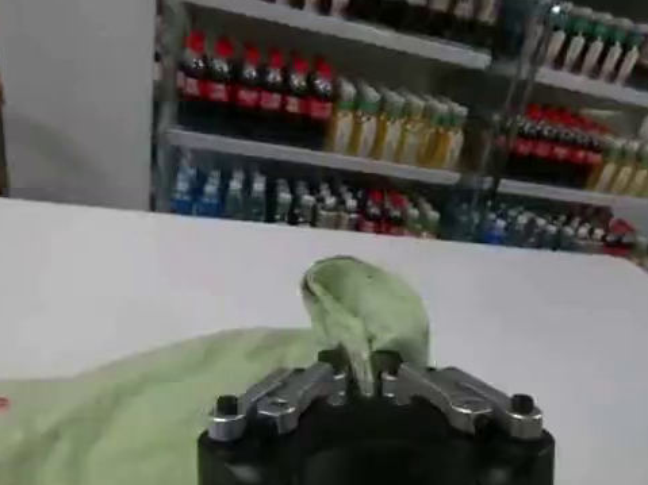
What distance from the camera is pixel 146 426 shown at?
0.277m

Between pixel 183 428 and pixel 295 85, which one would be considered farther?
pixel 295 85

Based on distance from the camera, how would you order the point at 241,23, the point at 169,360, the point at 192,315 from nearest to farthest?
the point at 169,360 < the point at 192,315 < the point at 241,23

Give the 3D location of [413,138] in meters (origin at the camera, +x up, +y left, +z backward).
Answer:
(0.319, -0.275, -1.369)

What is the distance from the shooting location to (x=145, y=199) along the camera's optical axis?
1.865m

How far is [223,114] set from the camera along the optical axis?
4.114 ft

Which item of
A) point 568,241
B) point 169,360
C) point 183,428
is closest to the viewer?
point 183,428

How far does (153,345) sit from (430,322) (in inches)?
10.64

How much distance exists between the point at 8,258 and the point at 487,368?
0.460 metres

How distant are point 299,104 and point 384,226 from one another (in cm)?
47.8

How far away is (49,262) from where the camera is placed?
1.412ft

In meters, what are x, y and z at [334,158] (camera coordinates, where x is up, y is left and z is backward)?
(0.245, -0.032, -1.310)

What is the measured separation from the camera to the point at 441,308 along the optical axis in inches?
19.38

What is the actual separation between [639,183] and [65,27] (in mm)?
2136

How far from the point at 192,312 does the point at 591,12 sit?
5.029 feet

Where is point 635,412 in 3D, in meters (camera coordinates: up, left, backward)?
(-0.153, -0.279, -0.389)

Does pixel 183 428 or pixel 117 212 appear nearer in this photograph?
pixel 183 428

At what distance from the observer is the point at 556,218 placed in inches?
68.85

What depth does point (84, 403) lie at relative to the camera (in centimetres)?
28.0

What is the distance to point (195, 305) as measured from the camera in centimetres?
41.2

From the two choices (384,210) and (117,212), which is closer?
(117,212)

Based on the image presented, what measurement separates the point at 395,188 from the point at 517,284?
3.428 ft

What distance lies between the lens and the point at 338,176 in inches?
62.62
